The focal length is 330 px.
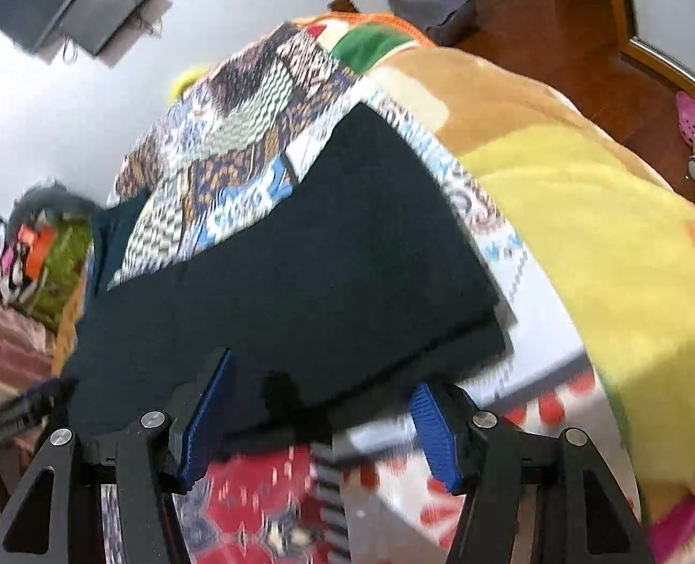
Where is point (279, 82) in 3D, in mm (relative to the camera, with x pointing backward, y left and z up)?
(-470, 106, 332)

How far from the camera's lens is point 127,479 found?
0.05 meters

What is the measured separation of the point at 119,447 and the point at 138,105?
68.01 inches

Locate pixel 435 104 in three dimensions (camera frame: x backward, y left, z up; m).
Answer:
(-0.195, -0.062, 0.119)

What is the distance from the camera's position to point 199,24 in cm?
102.3

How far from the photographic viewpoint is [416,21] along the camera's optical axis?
3.499 ft

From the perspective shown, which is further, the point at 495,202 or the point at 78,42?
the point at 78,42

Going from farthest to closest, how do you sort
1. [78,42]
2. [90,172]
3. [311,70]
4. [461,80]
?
[90,172]
[78,42]
[311,70]
[461,80]

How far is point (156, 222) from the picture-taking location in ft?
1.35

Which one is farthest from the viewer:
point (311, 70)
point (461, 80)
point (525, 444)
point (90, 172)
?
point (90, 172)

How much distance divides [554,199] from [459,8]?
1.38 meters

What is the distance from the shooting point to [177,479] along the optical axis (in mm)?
57

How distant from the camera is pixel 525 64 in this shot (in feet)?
2.88

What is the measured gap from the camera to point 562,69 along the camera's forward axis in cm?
78.4

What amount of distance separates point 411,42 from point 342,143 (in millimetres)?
221

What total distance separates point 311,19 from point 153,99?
1.11 m

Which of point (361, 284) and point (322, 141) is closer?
point (361, 284)

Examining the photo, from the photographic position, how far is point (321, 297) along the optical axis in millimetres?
151

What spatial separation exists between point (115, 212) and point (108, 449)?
727mm

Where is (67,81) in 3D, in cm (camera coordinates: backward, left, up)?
(-90.9, 129.9, 95.8)

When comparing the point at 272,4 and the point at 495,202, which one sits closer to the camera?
the point at 495,202

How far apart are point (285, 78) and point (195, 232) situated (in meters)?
0.31

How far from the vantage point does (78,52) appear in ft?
2.74
